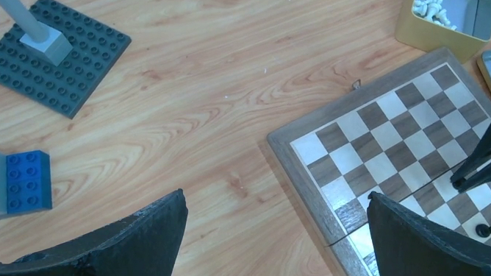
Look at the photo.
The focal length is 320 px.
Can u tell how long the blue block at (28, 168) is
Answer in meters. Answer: Looks like 0.064 meters.
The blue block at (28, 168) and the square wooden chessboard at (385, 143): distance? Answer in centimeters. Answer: Just about 39.8 centimeters.
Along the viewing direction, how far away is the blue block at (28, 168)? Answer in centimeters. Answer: It's 33.2 centimeters away.
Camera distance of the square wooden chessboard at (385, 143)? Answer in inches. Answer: The camera is 15.1 inches from the square wooden chessboard at (385, 143).
